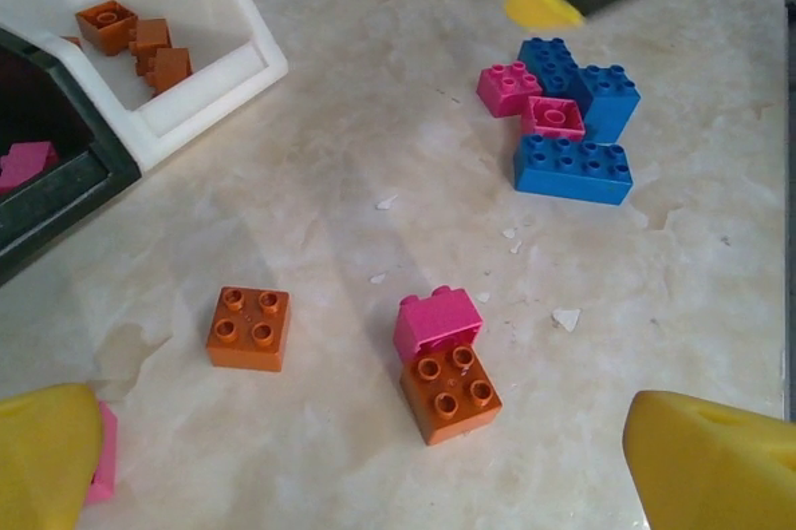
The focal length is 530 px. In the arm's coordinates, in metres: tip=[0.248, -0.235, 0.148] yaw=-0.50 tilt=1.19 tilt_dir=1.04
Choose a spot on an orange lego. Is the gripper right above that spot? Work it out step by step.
Orange lego: pixel (249, 327)
Spot straight below the gripper: below the picture
Gap right in the picture ≈ -0.042 m
Gap up in the picture ≈ 0.085 m
Picture right, in the arm's axes = (cos(yaw), sin(yaw)) = (cos(-0.50), sin(-0.50)) = (0.878, -0.479)
Picture up, in the arm's axes = (-sin(yaw), cos(yaw)) = (0.479, 0.878)
Move = gap right * picture right + gap up * picture up = -0.042 * (0.878, -0.479) + 0.085 * (0.479, 0.878) = (0.004, 0.095) m
Goal = tip + move = (0.248, -0.235) + (0.004, 0.095) = (0.252, -0.140) m
Length of the move = sqrt(0.004^2 + 0.095^2) = 0.095 m
Lined up (within 0.02 m)? 0.095 >= 0.02, so no
